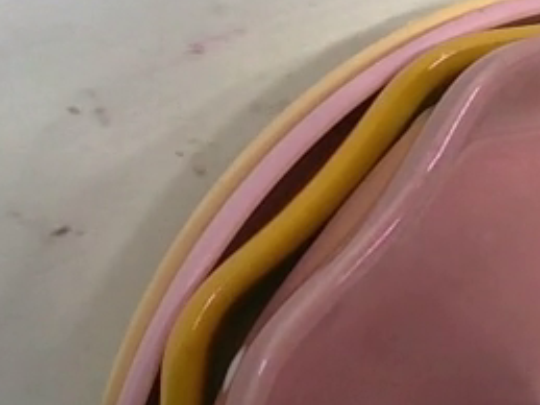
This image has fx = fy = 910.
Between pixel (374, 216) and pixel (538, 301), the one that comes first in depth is pixel (374, 216).
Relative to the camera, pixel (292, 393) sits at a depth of 0.117 metres.
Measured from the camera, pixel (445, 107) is 0.116 metres away.
